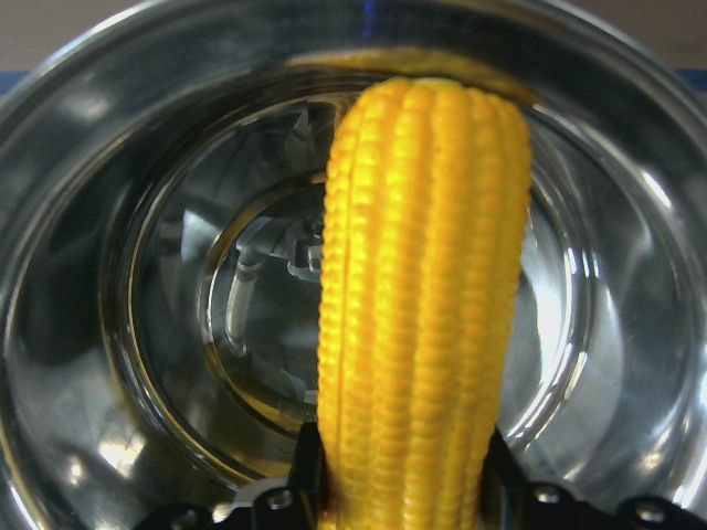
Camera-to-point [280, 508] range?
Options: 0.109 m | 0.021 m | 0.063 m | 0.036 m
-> 0.109 m
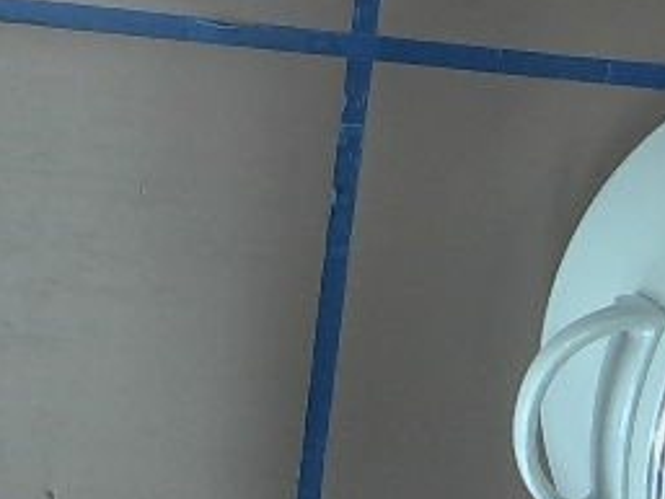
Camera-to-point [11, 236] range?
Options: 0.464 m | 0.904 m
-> 0.464 m
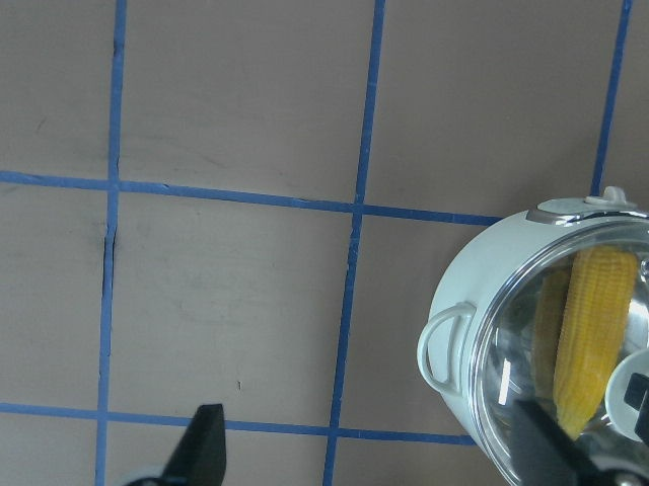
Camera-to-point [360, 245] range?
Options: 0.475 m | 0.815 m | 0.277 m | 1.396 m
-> 0.475 m
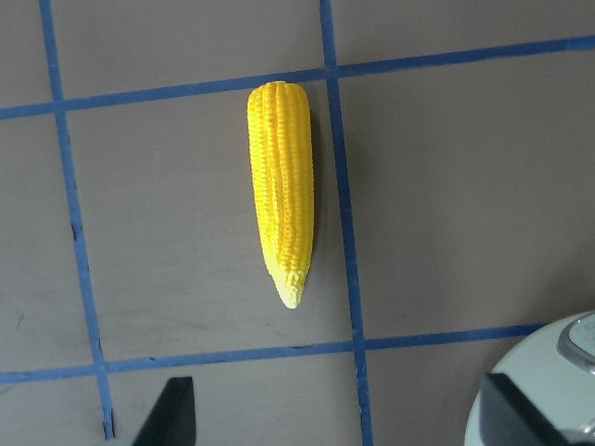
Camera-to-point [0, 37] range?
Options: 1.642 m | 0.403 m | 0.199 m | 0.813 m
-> 0.403 m
